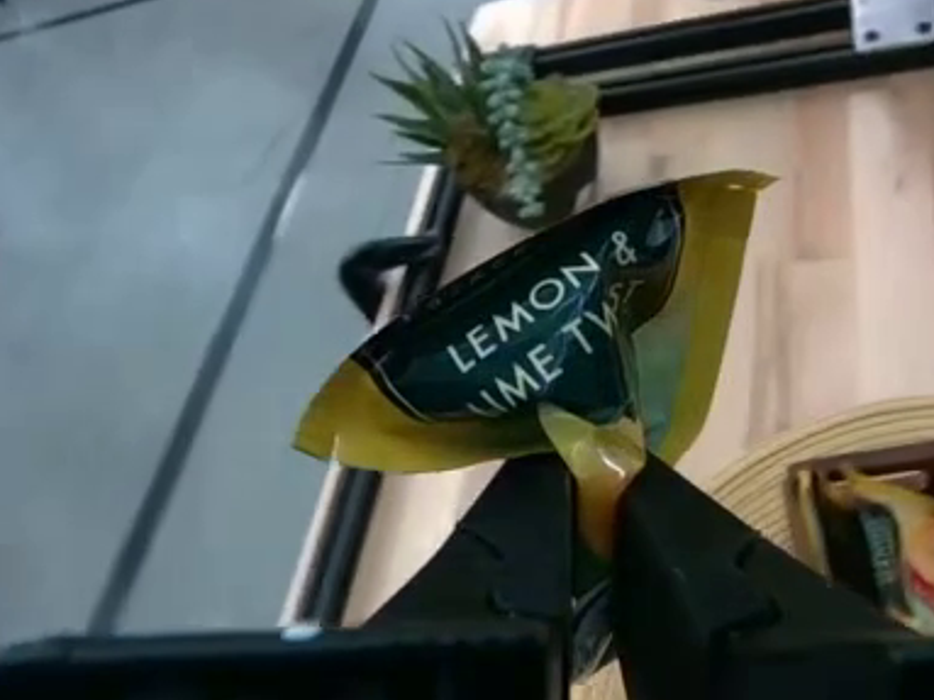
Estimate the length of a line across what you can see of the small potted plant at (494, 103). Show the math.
True size: about 9.3 cm
Edges: (454, 174), (527, 47)
Size in the image = sqrt((527 - 454)^2 + (174 - 47)^2) = 146 px
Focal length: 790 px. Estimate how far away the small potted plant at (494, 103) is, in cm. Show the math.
Depth = focal length * true size / size in the image = 790 * 9.3 / 146 = 50.3 cm
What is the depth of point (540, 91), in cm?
50.6
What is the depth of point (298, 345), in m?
1.870
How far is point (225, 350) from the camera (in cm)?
195.5
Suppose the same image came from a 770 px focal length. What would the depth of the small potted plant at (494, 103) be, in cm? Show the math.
Depth = focal length * true size / size in the image = 770 * 9.3 / 146 = 49.0 cm
